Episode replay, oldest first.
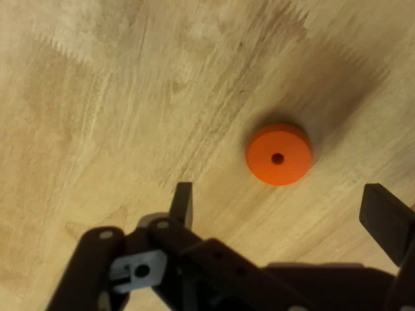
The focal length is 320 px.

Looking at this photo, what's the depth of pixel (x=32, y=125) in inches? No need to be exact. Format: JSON {"result_in": 8}
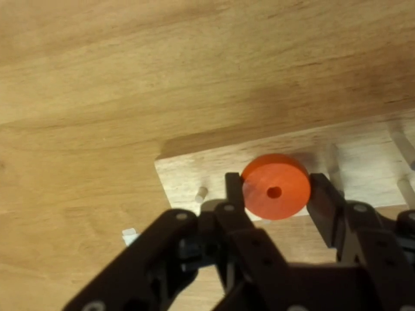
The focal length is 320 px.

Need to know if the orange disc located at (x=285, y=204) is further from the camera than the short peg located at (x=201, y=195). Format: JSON {"result": false}
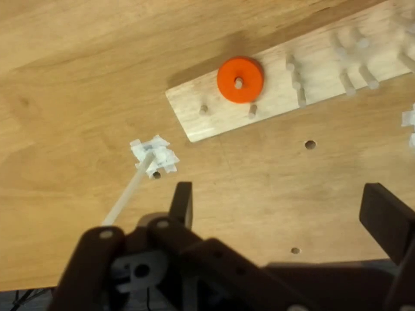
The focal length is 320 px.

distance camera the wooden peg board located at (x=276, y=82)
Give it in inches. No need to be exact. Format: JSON {"result_in": 10}
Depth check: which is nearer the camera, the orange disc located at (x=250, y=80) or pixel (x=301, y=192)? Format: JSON {"result": "orange disc located at (x=250, y=80)"}
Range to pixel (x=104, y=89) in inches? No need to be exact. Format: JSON {"result_in": 12}
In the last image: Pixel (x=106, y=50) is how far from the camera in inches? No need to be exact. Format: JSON {"result_in": 11}
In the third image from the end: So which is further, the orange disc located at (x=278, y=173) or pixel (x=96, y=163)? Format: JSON {"result": "pixel (x=96, y=163)"}
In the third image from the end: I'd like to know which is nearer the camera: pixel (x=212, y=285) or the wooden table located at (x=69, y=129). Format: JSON {"result": "pixel (x=212, y=285)"}
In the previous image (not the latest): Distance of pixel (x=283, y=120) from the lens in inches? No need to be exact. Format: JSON {"result_in": 7}
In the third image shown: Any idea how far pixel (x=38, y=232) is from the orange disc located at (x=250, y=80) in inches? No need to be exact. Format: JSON {"result_in": 14}
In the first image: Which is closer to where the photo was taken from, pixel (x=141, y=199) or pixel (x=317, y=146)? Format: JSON {"result": "pixel (x=317, y=146)"}
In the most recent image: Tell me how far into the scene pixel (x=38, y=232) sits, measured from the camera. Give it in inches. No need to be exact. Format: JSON {"result_in": 17}
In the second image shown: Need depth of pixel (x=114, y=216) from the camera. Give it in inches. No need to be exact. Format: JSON {"result_in": 10}
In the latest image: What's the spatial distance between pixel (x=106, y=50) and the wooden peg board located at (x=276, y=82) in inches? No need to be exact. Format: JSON {"result_in": 6}
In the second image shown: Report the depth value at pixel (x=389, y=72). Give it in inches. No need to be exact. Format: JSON {"result_in": 6}
